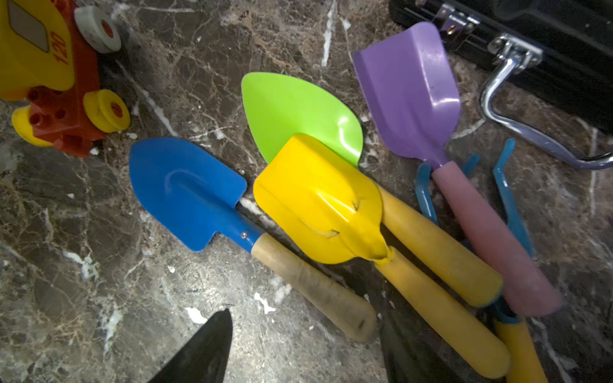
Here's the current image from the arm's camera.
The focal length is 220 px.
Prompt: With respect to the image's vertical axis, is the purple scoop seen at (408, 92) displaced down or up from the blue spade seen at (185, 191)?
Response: up

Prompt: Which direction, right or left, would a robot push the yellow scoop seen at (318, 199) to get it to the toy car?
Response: left

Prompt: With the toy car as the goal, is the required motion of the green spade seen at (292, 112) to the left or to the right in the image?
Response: left

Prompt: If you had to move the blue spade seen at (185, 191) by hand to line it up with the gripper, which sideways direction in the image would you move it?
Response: right

